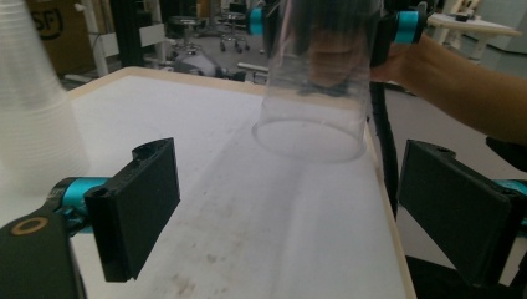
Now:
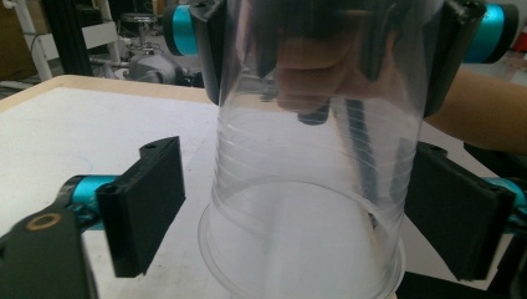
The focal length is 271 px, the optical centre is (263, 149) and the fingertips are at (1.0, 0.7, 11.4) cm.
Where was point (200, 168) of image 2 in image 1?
[245, 143]
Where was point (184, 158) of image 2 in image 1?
[231, 134]
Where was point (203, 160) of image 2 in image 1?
[246, 137]
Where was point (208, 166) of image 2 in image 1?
[251, 142]
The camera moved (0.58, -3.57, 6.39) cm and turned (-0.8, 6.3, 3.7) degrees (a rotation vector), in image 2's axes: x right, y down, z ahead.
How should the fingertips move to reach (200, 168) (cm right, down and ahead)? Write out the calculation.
In image 1: (245, 143)
Lens distortion: small
Without the rotation = (245, 143) rotated by (0.8, -6.3, -3.7) degrees = (214, 141)
Disparity in y = 141 - 168 = -27 px
Pixels from centre = 141 - 149 = -8 px
Depth = (focal length * move down - pixels from centre * move ahead) / disparity = (271 * (-3.57) - (-8) * 6.39) / (-27) = (-967.47 - (-51.12)) / (-27) = -916.35 / (-27) = 33.9 cm
Right of the camera = (x - centre x) * depth / focal length = (200 - 263) * 33.9 / 271 = -7.9 cm
Down from the camera = (y - centre y) * depth / focal length = (168 - 149) * 33.9 / 271 = 2.4 cm
Offset = (right, down, depth) - fingertips = (-7.9, 2.4, 33.9) - (1.0, 0.7, 11.4) = (-8.9, 1.7, 22.5) cm
If I closed now, would that point be between the fingertips? no
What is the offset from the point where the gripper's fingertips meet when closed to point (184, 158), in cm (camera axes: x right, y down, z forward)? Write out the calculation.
In image 1: (231, 134)
Lens distortion: small
Without the rotation = (231, 134) rotated by (0.8, -6.3, -3.7) degrees = (199, 133)
Disparity in y = 133 - 158 = -25 px
Pixels from centre = 133 - 149 = -16 px
Depth = (focal length * move down - pixels from centre * move ahead) / disparity = (271 * (-3.57) - (-16) * 6.39) / (-25) = (-967.47 - (-102.24)) / (-25) = -865.23 / (-25) = 34.6 cm
Right of the camera = (x - centre x) * depth / focal length = (184 - 263) * 34.6 / 271 = -10.1 cm
Down from the camera = (y - centre y) * depth / focal length = (158 - 149) * 34.6 / 271 = 1.1 cm
Offset = (right, down, depth) - fingertips = (-10.1, 1.1, 34.6) - (1.0, 0.7, 11.4) = (-11.1, 0.4, 23.2) cm
If I closed now, would that point be between the fingertips? no
